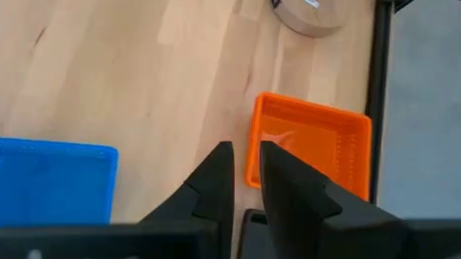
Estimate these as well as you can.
Prompt: If horizontal pixel positions are counted from the image's left edge, is the round wooden disc's value larger or smaller than the gripper's?
Response: Larger.

Prompt: Is the round wooden disc inside a full-height crop that spans from the image's left edge to the gripper?
Response: No.

